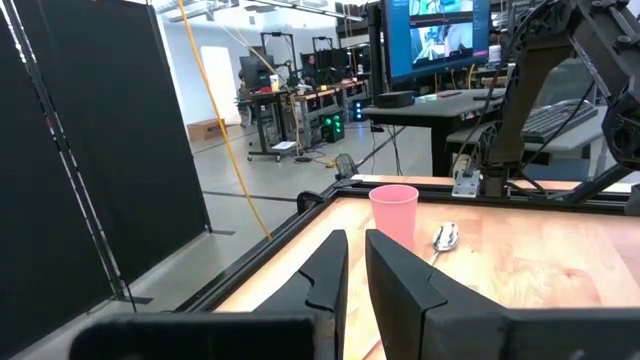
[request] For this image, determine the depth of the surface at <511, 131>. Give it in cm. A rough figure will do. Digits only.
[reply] 60
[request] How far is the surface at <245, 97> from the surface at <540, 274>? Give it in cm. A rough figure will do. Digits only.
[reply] 476
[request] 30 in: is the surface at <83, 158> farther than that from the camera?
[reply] Yes.
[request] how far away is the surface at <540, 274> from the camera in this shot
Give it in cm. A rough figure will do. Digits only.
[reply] 47
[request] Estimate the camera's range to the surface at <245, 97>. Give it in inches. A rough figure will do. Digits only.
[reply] 188
